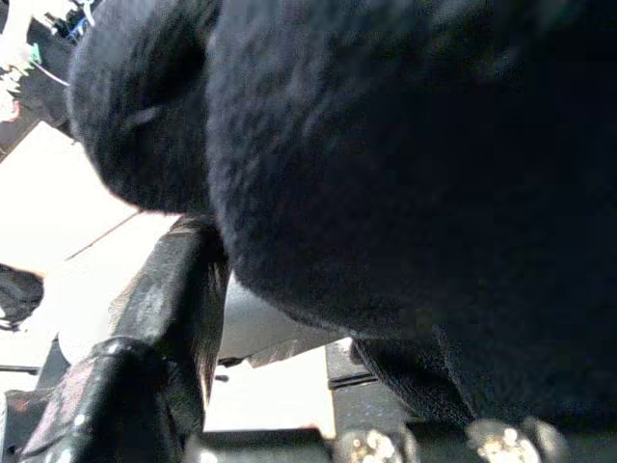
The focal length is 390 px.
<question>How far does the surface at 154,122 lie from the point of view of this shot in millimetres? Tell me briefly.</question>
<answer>59 millimeters from the camera.</answer>
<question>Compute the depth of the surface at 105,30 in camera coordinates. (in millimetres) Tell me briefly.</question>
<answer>Estimated at 59 millimeters.</answer>
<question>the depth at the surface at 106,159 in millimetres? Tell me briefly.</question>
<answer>Estimated at 61 millimeters.</answer>
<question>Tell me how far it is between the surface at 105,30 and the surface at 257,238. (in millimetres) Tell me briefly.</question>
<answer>Around 39 millimeters.</answer>
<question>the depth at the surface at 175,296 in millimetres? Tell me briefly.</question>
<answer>It's roughly 62 millimeters from the lens.</answer>
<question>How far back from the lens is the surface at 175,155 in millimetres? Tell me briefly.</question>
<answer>Around 59 millimeters.</answer>
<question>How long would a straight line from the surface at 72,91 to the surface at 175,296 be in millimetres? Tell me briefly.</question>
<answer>Looks like 36 millimeters.</answer>
